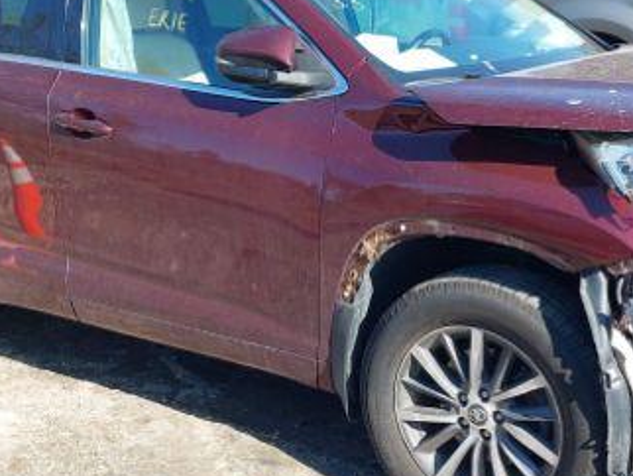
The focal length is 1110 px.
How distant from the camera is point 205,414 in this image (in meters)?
4.53

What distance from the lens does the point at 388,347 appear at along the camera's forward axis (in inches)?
137

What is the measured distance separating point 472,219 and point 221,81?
117 cm

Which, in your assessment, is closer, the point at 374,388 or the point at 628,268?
the point at 628,268

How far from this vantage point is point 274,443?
425 cm

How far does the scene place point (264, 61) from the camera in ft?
11.6

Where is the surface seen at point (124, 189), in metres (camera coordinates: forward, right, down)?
(4.10, -0.70, -0.18)

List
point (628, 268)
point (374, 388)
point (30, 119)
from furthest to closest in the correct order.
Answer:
point (30, 119) → point (374, 388) → point (628, 268)

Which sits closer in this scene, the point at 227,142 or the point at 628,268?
the point at 628,268

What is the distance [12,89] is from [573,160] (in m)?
2.35

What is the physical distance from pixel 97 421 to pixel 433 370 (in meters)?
1.66

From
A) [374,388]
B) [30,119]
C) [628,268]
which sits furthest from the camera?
[30,119]

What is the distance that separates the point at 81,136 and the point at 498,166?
171 cm

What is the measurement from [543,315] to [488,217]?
0.33 metres

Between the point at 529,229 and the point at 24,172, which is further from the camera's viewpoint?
the point at 24,172

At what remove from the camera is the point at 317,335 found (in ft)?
12.2

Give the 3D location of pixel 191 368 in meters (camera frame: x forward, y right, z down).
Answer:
(5.01, -0.56, 0.59)

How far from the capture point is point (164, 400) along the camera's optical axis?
4.68 metres

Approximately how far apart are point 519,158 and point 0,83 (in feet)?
7.46

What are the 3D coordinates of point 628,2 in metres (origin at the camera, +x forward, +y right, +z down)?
(7.33, 2.08, -1.57)

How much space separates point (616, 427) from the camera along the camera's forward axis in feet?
10.1

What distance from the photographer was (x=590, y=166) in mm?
3072

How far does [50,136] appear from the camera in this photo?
14.1 feet
